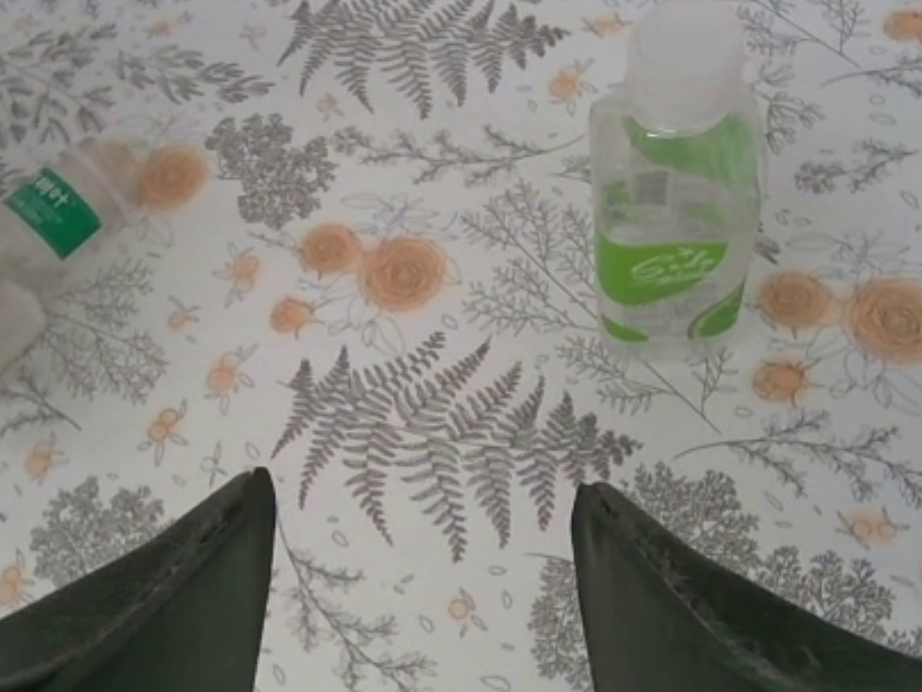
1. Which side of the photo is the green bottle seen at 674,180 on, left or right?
right
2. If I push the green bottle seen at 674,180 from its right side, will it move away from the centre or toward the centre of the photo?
toward the centre
